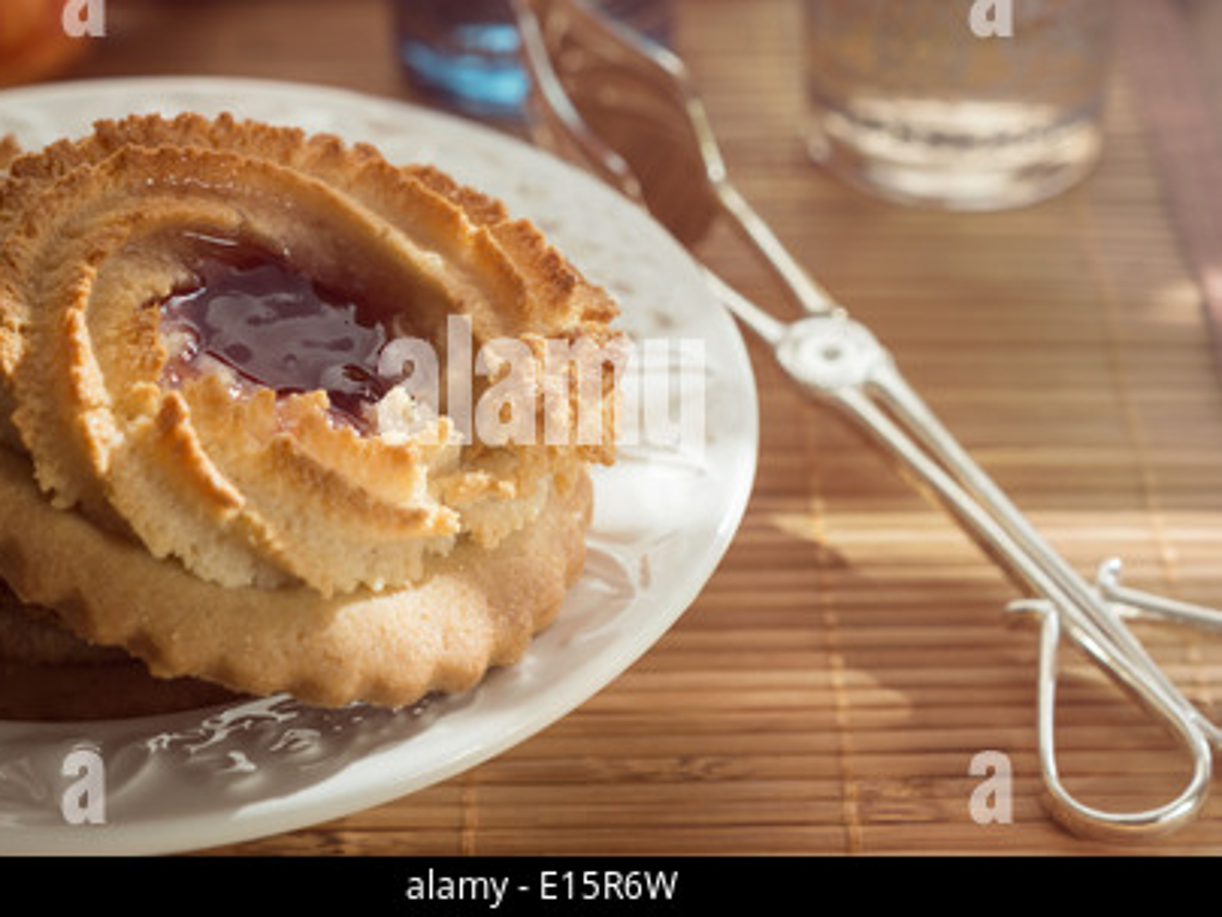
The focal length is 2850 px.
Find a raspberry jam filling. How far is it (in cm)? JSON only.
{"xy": [270, 328], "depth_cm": 33.0}
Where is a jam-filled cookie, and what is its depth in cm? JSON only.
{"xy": [255, 407], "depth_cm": 31.2}
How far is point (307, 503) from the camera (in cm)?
30.9
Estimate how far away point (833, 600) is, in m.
0.37
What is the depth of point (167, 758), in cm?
30.7
